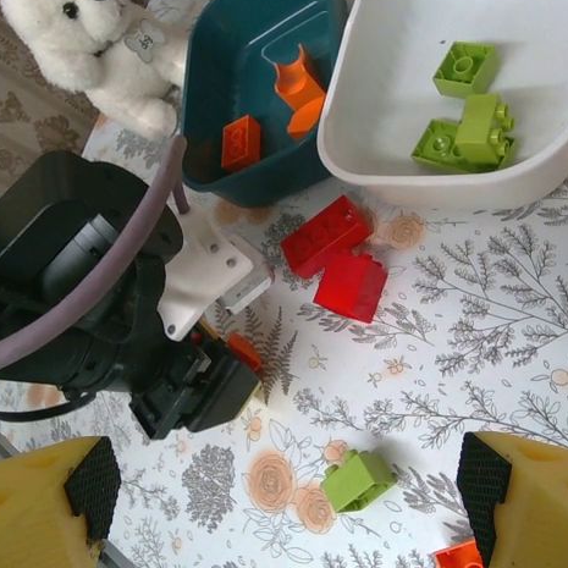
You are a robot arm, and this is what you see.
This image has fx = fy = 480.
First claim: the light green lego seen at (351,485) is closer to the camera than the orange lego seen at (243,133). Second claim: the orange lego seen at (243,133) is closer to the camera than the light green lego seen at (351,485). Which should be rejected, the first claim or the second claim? The second claim
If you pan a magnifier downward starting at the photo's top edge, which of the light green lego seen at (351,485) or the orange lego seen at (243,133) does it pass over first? The orange lego
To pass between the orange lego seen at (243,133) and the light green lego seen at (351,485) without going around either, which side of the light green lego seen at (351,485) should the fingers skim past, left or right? Left
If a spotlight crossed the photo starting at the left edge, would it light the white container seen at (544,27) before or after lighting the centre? After
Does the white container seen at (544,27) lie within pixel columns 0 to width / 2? No
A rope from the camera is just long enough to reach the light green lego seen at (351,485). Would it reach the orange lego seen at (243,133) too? No
